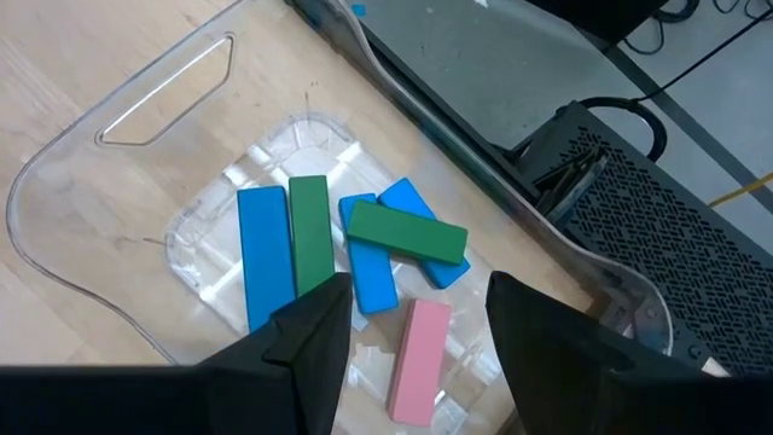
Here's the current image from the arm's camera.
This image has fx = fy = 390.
Could you tell me the width of the long green block seen at column 425, row 239?
Options: 2.5 cm | 5.1 cm
-> 2.5 cm
Find the distance between the pink block seen at column 417, row 372 and the camera.
Options: 24.2 cm | 41.6 cm | 71.7 cm | 14.0 cm
-> 24.2 cm
Measure longest side of the long green block seen at column 425, row 239.
Options: 14.4 cm | 56.4 cm | 7.3 cm | 28.4 cm
-> 7.3 cm
